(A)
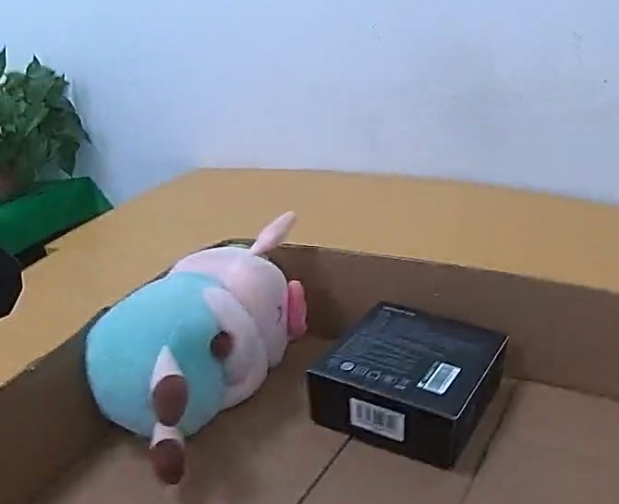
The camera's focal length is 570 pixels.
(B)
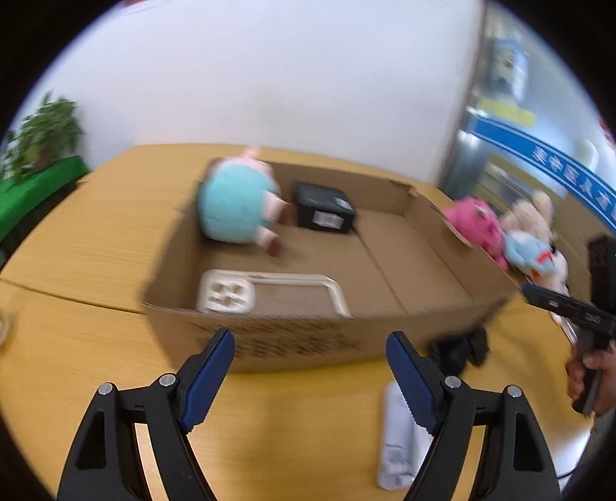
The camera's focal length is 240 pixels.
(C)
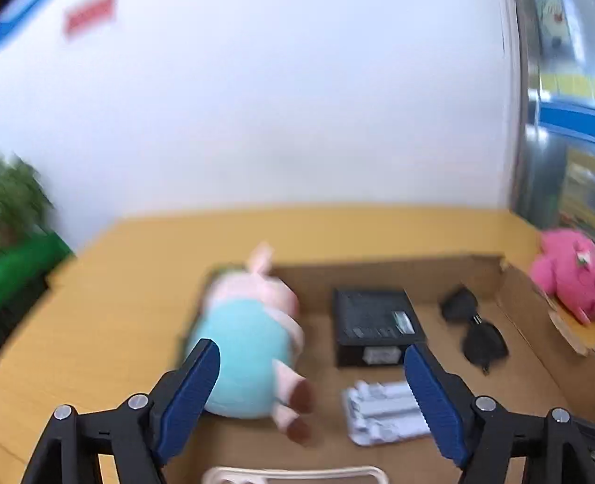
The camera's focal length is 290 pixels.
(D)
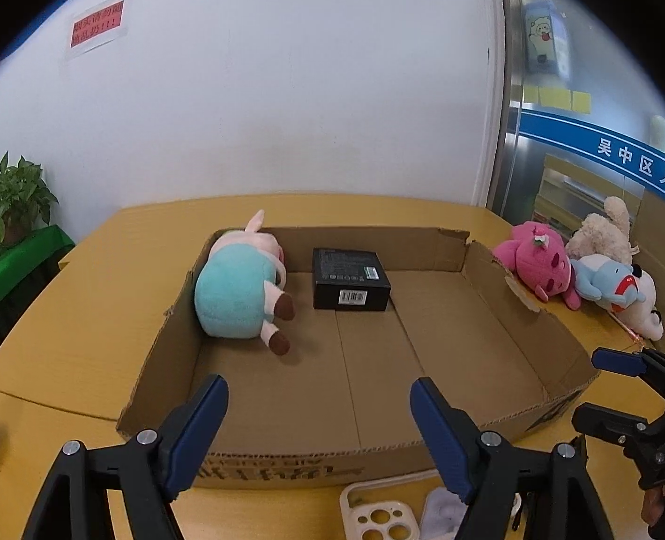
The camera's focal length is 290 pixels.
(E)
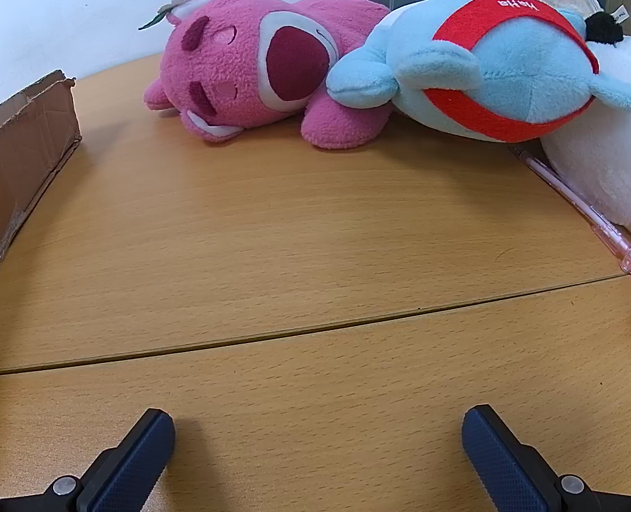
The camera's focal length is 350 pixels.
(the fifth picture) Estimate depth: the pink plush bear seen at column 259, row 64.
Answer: roughly 19.6 centimetres
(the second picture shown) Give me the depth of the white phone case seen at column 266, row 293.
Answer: roughly 25.5 centimetres
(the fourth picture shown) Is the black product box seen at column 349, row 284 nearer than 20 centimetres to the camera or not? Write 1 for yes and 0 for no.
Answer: 0
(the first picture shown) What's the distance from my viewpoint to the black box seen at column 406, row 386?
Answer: roughly 32.1 centimetres
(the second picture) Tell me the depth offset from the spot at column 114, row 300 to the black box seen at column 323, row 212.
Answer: roughly 16.2 centimetres
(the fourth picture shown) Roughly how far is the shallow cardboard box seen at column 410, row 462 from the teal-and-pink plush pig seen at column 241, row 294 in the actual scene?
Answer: roughly 21.4 centimetres
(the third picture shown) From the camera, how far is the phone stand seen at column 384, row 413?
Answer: roughly 21.4 centimetres
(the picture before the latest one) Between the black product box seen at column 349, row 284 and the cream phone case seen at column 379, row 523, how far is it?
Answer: roughly 27.4 centimetres
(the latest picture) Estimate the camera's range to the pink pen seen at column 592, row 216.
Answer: roughly 18.1 centimetres
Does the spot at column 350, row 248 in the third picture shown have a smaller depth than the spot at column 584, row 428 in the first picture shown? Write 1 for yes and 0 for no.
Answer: 0
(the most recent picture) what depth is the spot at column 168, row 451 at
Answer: roughly 9.2 centimetres
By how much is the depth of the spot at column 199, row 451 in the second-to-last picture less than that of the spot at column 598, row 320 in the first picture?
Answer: 27.3 centimetres
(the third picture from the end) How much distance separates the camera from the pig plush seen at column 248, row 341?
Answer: roughly 21.4 centimetres
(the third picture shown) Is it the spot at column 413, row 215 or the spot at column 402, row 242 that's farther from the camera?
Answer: the spot at column 413, row 215
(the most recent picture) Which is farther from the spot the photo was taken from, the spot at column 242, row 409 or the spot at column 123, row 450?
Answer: the spot at column 242, row 409
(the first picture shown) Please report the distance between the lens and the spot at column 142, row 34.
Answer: roughly 107.9 centimetres
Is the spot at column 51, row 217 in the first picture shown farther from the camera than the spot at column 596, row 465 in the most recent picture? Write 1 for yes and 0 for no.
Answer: 1
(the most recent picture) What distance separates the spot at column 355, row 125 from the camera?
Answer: roughly 21.6 centimetres
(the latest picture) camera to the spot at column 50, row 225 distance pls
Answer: roughly 19.2 centimetres
